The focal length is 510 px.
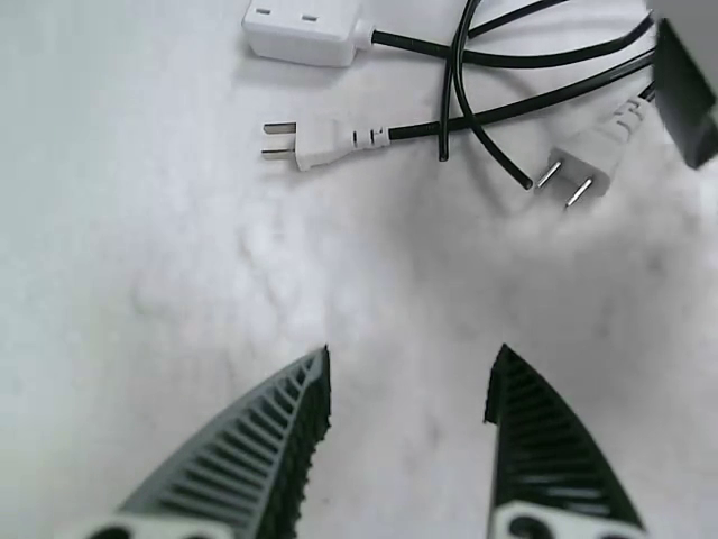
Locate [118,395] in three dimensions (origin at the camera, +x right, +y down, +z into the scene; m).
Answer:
(-0.096, 0.050, 0.201)

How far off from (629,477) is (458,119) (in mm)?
138

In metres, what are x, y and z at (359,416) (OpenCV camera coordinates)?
(0.000, 0.051, 0.178)

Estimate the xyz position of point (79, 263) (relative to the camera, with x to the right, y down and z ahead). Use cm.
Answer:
(-12.4, -0.3, 22.5)

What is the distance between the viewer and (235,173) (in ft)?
0.727

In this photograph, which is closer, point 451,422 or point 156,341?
point 451,422

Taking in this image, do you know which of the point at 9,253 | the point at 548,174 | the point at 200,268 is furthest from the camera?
the point at 9,253

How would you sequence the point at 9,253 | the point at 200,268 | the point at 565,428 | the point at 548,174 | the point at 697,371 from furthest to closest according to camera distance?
the point at 9,253
the point at 200,268
the point at 548,174
the point at 697,371
the point at 565,428

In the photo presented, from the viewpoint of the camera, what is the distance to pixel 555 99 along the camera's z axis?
19.3cm

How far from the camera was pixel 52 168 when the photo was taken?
0.247 meters

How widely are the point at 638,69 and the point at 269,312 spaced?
16.8 cm

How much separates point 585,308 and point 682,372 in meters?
0.034

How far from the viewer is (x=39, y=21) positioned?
284mm

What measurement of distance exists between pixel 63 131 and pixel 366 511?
227mm

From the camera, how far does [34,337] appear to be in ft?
0.717

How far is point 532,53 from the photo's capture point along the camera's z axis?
0.208m

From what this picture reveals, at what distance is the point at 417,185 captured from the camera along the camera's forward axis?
0.659 ft

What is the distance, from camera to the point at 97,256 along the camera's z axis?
0.736ft

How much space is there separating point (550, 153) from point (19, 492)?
244mm

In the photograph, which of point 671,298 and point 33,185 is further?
point 33,185

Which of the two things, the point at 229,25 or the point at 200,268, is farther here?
the point at 229,25

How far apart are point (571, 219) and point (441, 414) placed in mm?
84

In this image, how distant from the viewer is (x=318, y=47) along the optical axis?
0.714 feet
